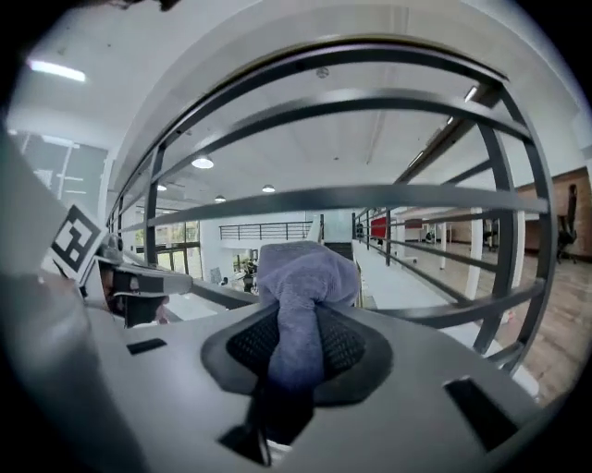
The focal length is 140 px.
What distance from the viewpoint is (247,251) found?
38.600 ft

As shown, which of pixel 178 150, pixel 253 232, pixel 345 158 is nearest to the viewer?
pixel 178 150

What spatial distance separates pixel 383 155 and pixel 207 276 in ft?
35.671

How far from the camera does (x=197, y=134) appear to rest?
326.8 centimetres

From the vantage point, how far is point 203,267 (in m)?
7.273

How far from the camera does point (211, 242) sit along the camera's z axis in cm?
789.5

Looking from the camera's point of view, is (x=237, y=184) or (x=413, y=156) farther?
(x=237, y=184)

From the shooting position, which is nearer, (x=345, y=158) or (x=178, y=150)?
(x=178, y=150)

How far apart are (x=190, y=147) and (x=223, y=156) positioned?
1.365 meters

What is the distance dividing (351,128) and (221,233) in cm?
880.5

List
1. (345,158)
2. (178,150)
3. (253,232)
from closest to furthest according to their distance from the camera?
(178,150) → (345,158) → (253,232)

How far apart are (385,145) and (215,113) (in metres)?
5.453

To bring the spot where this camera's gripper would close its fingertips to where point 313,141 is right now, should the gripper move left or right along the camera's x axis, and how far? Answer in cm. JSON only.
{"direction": "right", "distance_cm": 58.8}

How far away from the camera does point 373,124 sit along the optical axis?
324.7 centimetres

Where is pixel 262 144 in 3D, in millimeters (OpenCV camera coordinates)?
(-1245, -3251, 4491)

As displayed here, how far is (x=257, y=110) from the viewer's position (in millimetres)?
2904

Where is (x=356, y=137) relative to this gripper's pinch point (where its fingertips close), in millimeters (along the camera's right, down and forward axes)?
(2039, -3366, 3897)

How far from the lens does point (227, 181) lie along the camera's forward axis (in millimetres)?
7140

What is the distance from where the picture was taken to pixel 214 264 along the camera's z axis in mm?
7957

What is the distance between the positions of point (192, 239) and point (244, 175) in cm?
468.8

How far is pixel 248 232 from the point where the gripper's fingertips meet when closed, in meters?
8.213

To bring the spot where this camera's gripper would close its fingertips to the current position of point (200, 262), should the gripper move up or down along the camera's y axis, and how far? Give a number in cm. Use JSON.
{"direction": "down", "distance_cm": 164.0}

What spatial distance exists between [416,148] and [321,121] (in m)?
3.682

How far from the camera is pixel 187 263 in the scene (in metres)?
6.532

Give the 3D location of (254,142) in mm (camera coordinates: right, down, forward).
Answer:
(-1482, -3252, 4347)

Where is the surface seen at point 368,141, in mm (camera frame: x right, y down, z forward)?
(2561, -3312, 4157)

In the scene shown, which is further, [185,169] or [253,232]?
[253,232]
